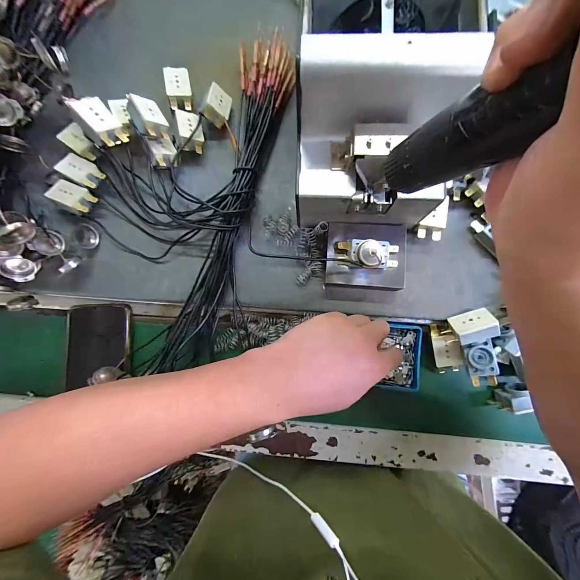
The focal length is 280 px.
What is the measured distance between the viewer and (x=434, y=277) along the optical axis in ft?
0.965

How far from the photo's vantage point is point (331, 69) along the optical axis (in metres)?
0.188

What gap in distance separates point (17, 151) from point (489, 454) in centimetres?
64.9

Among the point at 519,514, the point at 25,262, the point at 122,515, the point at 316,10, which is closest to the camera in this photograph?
the point at 316,10

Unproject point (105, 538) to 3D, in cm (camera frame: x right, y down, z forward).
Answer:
(-38.7, 52.1, 57.7)

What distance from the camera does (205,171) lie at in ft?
1.105

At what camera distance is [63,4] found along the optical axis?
343mm

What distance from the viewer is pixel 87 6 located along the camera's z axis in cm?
35.9

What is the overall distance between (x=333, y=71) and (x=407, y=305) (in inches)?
8.88

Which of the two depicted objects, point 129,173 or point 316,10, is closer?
point 316,10

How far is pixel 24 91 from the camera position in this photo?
1.066 ft

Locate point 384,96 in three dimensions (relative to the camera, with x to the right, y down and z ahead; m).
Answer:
(0.070, -0.144, 0.205)

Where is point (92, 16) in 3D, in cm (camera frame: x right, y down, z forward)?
(-25.5, -35.2, 35.5)

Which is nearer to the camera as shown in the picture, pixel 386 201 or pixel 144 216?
pixel 386 201

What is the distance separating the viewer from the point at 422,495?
309mm

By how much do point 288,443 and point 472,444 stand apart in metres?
0.208

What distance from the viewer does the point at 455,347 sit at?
30.1cm

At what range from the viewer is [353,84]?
0.204 metres

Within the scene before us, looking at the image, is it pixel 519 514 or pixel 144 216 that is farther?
pixel 519 514

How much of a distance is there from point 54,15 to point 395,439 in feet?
2.223

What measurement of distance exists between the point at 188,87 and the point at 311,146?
192 millimetres

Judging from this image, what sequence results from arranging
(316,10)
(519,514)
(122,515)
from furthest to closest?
1. (122,515)
2. (519,514)
3. (316,10)

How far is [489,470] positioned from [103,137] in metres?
0.537
